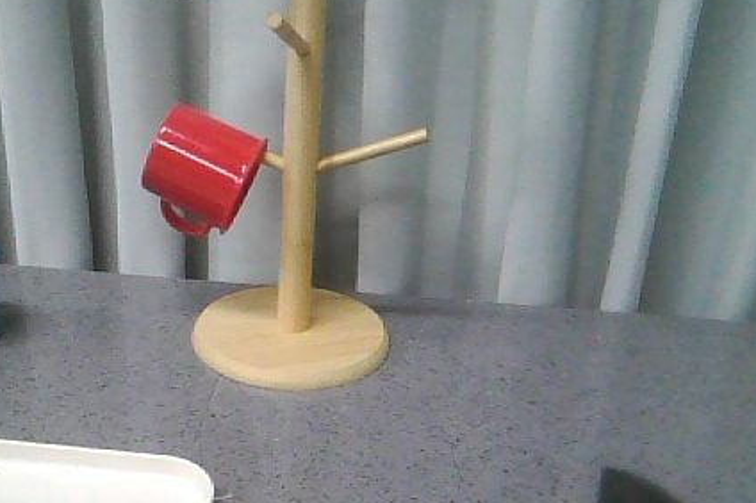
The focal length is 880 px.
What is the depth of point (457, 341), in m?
0.69
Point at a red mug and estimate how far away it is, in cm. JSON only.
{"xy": [202, 166], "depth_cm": 59.6}
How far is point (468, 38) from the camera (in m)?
0.68
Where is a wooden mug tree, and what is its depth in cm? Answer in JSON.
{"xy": [293, 336], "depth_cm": 65.5}
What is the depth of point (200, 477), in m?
0.50
